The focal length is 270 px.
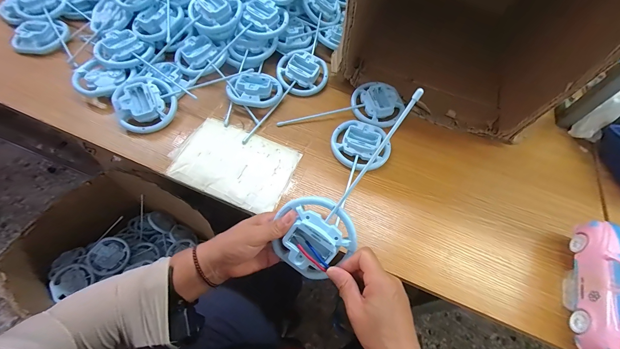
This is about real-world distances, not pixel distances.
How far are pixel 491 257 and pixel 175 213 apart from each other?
104.8cm

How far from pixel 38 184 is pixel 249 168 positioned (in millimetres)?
1481

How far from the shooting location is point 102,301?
1.048ft

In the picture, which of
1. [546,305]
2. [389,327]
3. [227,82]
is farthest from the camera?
[227,82]

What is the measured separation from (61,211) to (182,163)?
0.61 meters

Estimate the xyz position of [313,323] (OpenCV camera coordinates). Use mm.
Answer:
(12, 560, 1028)

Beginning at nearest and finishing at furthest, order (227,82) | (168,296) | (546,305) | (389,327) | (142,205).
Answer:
(389,327)
(168,296)
(546,305)
(227,82)
(142,205)

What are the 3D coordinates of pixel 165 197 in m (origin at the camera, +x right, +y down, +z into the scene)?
(-0.531, 0.086, 1.002)

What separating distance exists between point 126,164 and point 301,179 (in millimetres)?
976

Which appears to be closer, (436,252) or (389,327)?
(389,327)

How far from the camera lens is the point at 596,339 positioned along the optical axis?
1.000 ft

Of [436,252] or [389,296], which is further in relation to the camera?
[436,252]

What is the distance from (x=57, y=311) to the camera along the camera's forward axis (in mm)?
309

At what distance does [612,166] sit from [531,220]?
208 millimetres

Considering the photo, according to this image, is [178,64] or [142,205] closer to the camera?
[178,64]

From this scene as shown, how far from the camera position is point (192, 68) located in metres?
0.56

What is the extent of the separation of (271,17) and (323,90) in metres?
0.18

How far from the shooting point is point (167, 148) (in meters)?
0.48

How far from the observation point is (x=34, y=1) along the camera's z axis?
651 millimetres

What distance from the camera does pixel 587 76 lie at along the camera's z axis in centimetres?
38.1

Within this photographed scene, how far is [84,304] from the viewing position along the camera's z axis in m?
0.32

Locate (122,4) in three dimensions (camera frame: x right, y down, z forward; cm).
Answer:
(-39.8, -36.1, 58.0)

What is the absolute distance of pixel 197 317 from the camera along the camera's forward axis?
1.063ft
